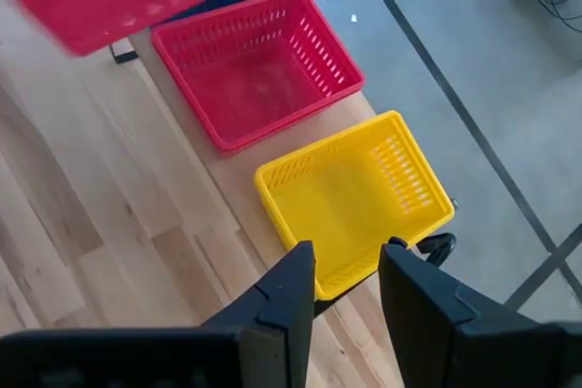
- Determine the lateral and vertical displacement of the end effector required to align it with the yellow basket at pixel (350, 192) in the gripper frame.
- 2.5 cm to the right, 6.6 cm down
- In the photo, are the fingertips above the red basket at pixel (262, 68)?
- no
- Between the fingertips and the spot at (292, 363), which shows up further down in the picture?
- the spot at (292, 363)
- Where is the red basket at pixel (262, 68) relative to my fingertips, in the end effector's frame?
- 6.6 cm to the left, 5.1 cm up, 28.7 cm forward
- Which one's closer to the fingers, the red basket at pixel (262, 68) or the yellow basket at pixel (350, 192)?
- the yellow basket
